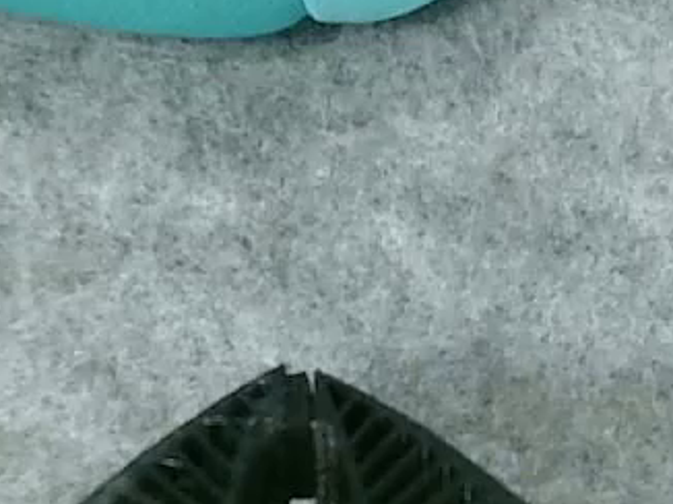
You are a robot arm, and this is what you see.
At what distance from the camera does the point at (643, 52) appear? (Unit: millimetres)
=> 143 mm.
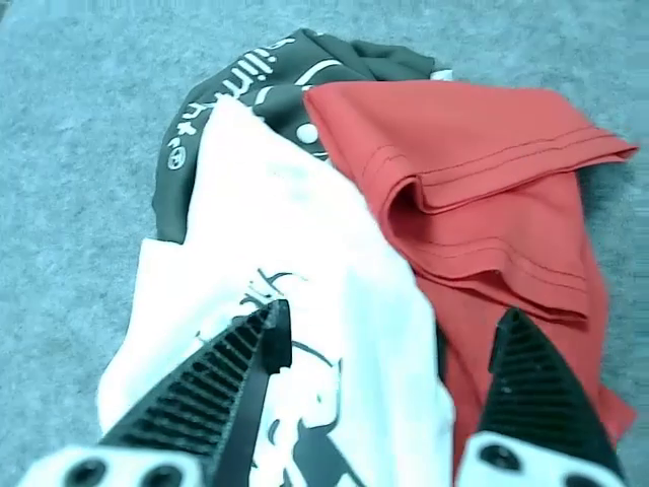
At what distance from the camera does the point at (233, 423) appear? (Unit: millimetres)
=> 88 mm.
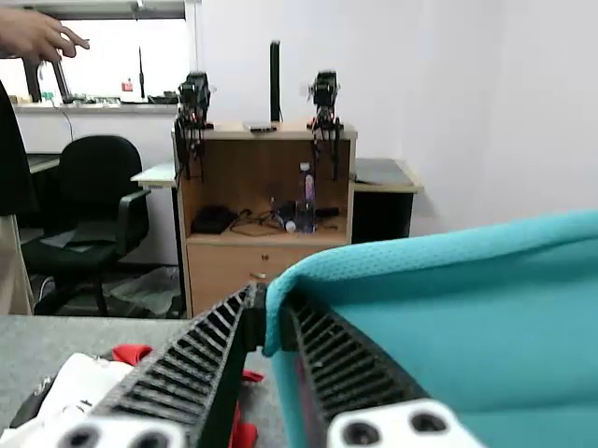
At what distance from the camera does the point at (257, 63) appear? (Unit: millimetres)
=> 1938 mm.
